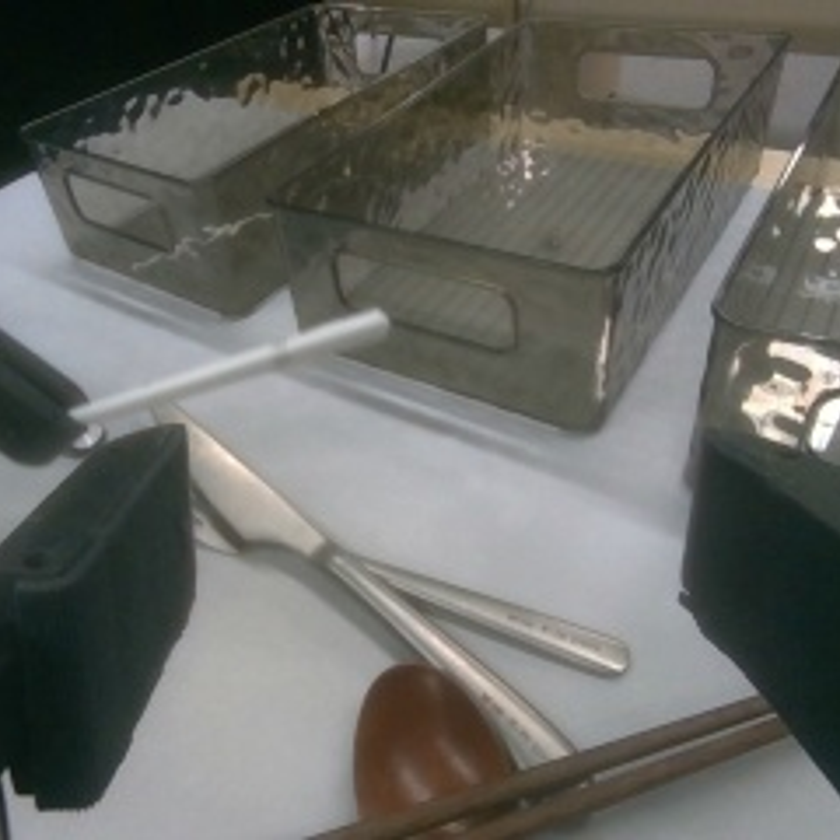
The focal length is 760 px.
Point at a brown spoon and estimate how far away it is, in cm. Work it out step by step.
Position in the image: (428, 747)
Edge pixels: (398, 665), (438, 795)
Span in the image = √((438 − 398)² + (795 − 665)²) = 136 px
Actual span ≈ 3.5 cm
Depth = focal length × actual span / span in the image = 760 × 3.5 / 136 = 19.6 cm
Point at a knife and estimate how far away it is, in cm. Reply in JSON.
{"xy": [253, 516], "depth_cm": 27.6}
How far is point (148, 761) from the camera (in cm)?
22.6
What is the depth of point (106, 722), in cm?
7.1
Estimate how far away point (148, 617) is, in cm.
8.1
